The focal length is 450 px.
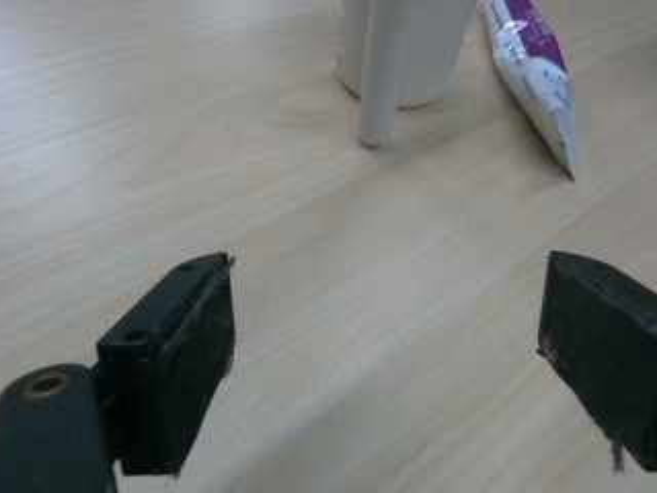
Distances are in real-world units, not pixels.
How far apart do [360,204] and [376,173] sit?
2.4 centimetres

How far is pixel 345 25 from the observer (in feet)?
0.78

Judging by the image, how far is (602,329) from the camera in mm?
76

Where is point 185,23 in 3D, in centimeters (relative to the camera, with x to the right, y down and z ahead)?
(-9.5, -14.9, 30.2)

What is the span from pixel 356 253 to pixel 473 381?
6.9cm

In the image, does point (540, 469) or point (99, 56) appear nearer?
point (540, 469)

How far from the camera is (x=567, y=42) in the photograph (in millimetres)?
338

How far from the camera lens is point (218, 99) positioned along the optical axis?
9.89 inches

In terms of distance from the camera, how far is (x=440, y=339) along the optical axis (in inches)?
6.58

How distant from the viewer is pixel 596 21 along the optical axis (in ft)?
1.21

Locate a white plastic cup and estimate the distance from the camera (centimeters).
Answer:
(421, 52), 23.1 centimeters

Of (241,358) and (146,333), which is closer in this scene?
(146,333)

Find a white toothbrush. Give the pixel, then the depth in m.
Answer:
[382, 87], 0.202 m

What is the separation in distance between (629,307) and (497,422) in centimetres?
9.3

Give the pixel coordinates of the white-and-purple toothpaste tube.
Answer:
[536, 79]

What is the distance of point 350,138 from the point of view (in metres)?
0.24

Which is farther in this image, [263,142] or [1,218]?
[263,142]

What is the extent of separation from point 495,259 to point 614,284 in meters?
0.12

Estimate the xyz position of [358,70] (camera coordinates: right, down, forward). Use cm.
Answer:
(1.7, -9.8, 24.9)

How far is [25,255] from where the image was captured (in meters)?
0.18
